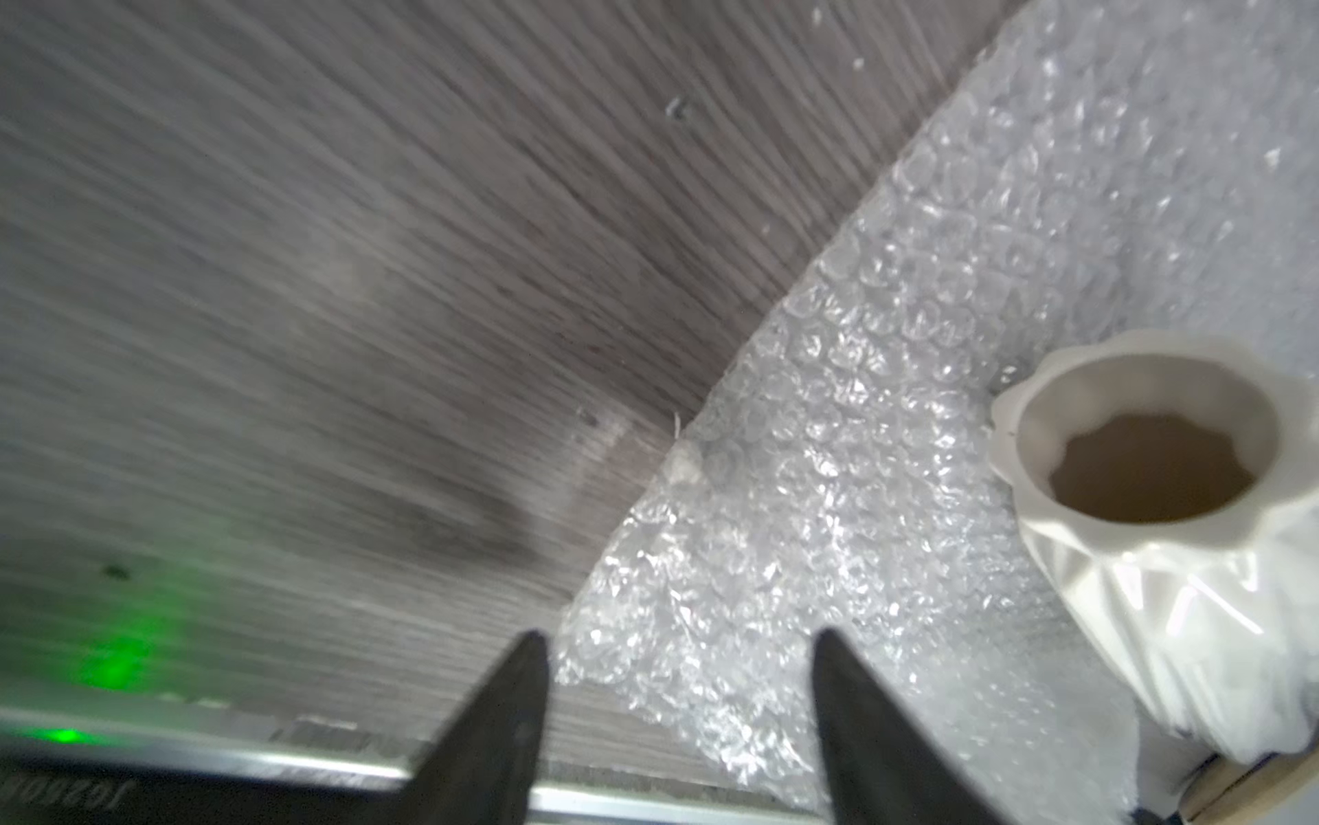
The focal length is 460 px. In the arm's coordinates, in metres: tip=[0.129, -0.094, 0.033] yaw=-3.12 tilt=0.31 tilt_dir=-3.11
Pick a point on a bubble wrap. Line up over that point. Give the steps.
Bubble wrap: pixel (1101, 196)
Spot straight below the gripper: (636, 574)
Error right in the image ~ 0.113 m
Error up in the image ~ 0.080 m
Image right, in the arm's axes = (cos(yaw), sin(yaw)) = (cos(-3.12), sin(-3.12)) = (-1.000, -0.022)
Image up, in the arm's axes = (-sin(yaw), cos(yaw)) = (0.022, -1.000)
Move = error right * image right + error up * image up = 0.113 * (-1.000, -0.022) + 0.080 * (0.022, -1.000) = (-0.111, -0.082) m
Goal = tip + move = (0.129, -0.094) + (-0.111, -0.082) = (0.018, -0.176) m
Length of the move = sqrt((-0.111)**2 + (-0.082)**2) = 0.138 m
Already lined up (within 0.02 m)? 0.138 >= 0.02, so no
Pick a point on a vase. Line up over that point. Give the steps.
Vase: pixel (1156, 439)
Spot straight below the gripper: (636, 574)
Error right in the image ~ 0.127 m
Error up in the image ~ 0.028 m
Image right, in the arm's axes = (cos(yaw), sin(yaw)) = (cos(-3.12), sin(-3.12)) = (-1.000, -0.022)
Image up, in the arm's axes = (-sin(yaw), cos(yaw)) = (0.022, -1.000)
Move = error right * image right + error up * image up = 0.127 * (-1.000, -0.022) + 0.028 * (0.022, -1.000) = (-0.126, -0.031) m
Goal = tip + move = (0.129, -0.094) + (-0.126, -0.031) = (0.003, -0.125) m
Length of the move = sqrt((-0.126)**2 + (-0.031)**2) = 0.130 m
Already lined up (within 0.02 m)? 0.130 >= 0.02, so no
